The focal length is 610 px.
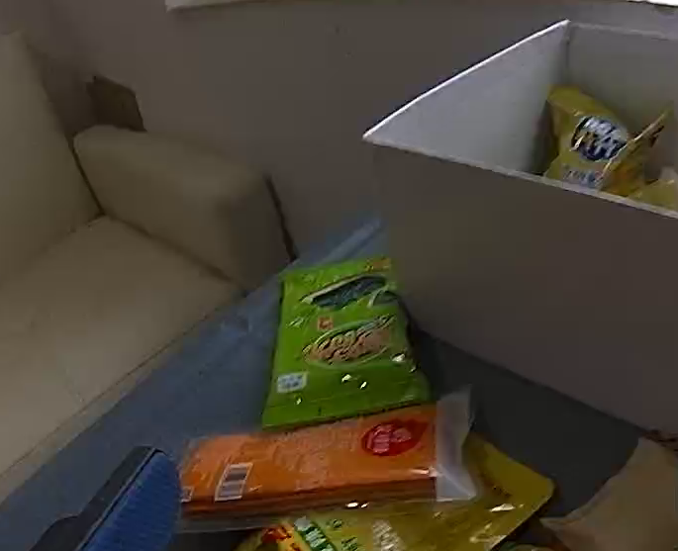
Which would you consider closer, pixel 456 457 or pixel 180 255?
pixel 456 457

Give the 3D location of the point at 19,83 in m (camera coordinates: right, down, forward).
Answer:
(-0.677, -0.392, 1.100)

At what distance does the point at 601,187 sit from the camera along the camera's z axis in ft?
1.113

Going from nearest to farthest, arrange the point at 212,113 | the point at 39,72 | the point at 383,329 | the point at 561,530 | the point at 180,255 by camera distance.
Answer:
the point at 561,530, the point at 383,329, the point at 212,113, the point at 180,255, the point at 39,72

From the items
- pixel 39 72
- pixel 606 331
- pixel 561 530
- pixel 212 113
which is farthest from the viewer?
pixel 39 72

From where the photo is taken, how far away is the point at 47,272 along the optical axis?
1.102 metres

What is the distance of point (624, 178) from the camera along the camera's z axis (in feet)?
1.140

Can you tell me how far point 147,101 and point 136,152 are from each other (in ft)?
0.324

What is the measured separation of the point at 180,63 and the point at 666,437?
0.871m

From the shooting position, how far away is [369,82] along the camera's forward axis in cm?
62.4

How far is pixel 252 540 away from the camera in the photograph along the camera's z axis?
242mm

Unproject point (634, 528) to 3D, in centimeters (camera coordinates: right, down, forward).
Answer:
(10.9, 9.7, 19.7)

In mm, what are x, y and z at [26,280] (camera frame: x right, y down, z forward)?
(-629, 9, 1105)

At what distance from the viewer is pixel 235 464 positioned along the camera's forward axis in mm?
266

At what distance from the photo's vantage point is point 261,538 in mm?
235

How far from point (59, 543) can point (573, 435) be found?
0.237m

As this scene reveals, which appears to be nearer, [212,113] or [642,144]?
[642,144]

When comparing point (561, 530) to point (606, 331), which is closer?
point (561, 530)

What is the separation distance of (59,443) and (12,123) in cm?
71.2

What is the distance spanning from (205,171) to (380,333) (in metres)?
0.676

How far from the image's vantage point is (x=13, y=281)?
111.4cm

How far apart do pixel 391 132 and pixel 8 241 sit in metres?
1.120

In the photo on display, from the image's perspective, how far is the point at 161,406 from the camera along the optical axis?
34.9 cm
